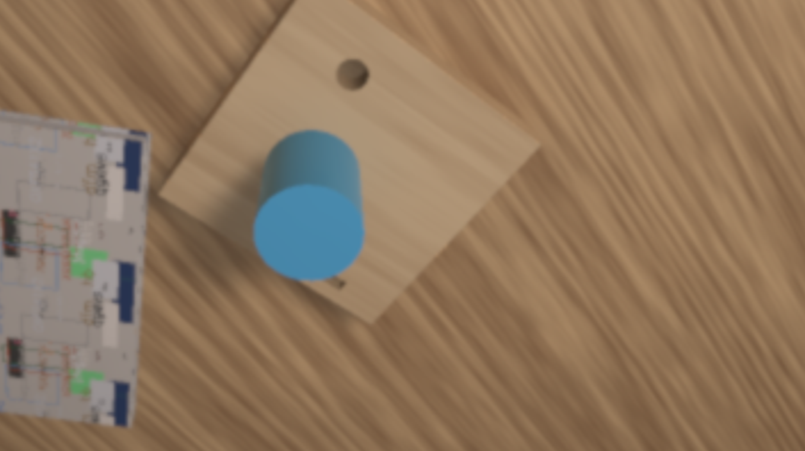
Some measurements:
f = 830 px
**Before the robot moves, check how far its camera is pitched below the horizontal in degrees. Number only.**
60

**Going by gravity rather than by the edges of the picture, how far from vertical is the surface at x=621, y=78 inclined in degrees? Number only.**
90

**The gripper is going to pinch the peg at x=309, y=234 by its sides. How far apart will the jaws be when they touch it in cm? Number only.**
3.7

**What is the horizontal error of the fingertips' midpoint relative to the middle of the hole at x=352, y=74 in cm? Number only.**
2.4

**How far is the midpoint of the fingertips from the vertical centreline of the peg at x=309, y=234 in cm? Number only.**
5.7

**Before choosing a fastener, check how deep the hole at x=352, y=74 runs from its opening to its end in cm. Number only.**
1.3

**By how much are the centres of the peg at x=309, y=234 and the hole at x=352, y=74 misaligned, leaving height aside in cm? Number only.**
4.3

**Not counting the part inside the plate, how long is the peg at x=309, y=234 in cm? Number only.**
4.6

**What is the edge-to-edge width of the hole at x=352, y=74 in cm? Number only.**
1.2

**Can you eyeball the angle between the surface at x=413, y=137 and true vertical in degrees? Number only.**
90

